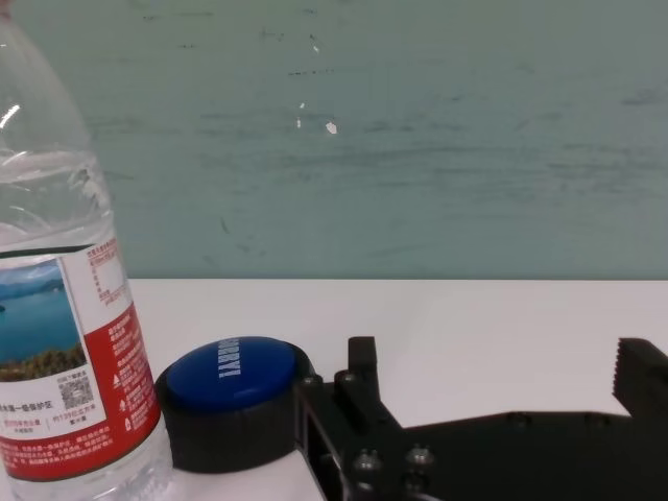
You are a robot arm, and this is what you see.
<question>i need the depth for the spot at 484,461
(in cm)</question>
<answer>10.5 cm</answer>
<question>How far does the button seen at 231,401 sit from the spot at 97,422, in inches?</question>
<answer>2.5 in</answer>
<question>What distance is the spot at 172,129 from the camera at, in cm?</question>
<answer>52.1 cm</answer>
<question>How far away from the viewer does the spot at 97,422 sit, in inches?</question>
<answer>9.4 in</answer>
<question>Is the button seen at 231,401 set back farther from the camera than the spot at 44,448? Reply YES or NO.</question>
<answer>YES</answer>
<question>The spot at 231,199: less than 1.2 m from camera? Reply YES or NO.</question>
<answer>YES</answer>
